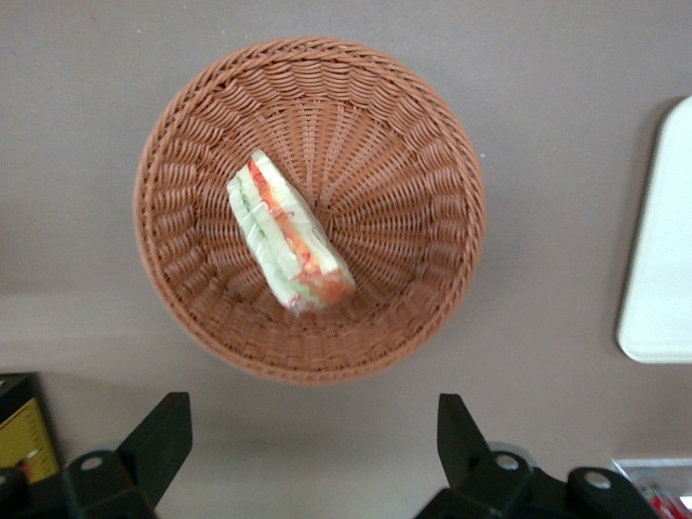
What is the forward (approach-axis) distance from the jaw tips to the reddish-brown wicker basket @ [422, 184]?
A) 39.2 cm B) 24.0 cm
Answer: B
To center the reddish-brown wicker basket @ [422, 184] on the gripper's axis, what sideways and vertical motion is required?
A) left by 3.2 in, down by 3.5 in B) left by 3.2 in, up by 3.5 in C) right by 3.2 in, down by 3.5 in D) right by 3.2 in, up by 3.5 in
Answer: D
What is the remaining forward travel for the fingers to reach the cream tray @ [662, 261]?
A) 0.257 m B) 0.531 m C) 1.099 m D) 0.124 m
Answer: A
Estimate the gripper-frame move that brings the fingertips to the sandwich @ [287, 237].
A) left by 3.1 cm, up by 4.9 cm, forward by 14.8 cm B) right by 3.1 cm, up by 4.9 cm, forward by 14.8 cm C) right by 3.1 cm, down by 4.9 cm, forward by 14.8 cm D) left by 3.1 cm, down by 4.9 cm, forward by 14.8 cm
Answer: A
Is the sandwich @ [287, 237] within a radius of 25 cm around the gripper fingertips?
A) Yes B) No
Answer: A
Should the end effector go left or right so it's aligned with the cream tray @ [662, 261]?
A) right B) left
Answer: A
